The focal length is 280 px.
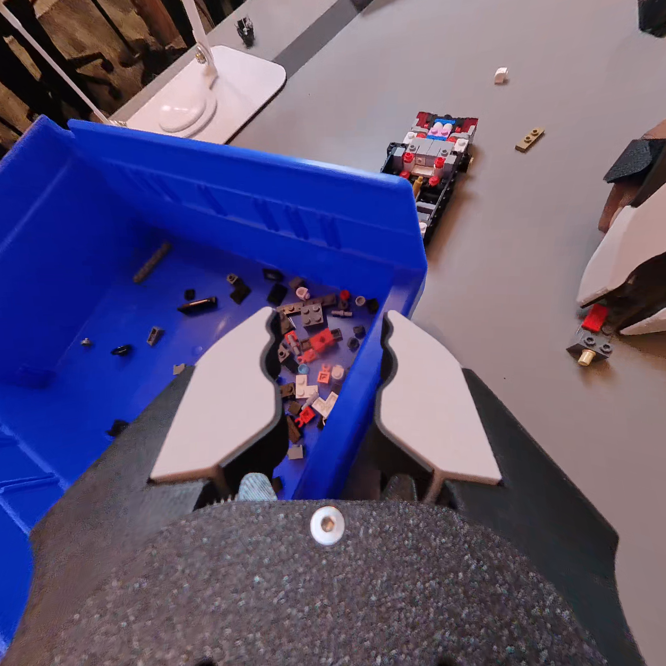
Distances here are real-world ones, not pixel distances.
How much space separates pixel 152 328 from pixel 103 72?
2908mm

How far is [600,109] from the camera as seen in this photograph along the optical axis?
217mm

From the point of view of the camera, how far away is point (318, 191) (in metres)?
0.14

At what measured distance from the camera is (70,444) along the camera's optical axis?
0.20m

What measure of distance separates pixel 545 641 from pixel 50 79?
8.607ft

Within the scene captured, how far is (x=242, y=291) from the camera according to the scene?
232 millimetres

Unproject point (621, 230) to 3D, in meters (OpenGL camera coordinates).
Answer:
(0.149, 0.053, -0.144)

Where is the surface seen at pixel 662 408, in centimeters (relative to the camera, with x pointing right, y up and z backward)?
(18.0, -4.1, -15.3)

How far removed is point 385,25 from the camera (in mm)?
311

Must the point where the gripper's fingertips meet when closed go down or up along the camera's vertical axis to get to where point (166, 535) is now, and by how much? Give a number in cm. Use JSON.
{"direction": "down", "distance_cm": 4.4}

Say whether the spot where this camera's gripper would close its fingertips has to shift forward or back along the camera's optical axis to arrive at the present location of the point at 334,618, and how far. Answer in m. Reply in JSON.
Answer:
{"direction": "back", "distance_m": 0.104}

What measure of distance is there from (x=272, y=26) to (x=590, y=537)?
1.809ft

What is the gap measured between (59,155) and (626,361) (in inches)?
16.35

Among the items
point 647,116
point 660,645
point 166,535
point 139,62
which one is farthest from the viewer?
point 139,62

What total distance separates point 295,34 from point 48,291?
15.81 inches

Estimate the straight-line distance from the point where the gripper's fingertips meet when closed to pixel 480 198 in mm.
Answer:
168

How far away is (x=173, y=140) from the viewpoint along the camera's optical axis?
0.16m

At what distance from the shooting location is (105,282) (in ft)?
0.90

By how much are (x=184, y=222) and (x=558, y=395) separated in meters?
0.30

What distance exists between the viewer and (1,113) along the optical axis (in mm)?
2075

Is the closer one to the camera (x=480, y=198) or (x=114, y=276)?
(x=480, y=198)

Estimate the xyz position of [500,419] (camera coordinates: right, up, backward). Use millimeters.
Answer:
(44, -23, -74)

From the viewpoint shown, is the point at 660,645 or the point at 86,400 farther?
the point at 86,400

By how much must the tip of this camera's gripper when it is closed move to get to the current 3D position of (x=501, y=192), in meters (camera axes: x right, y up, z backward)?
(0.131, 0.099, -0.072)

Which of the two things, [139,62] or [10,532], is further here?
[139,62]

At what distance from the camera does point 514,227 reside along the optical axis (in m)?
0.20

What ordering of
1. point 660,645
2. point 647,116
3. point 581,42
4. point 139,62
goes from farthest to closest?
point 139,62 > point 581,42 > point 647,116 > point 660,645
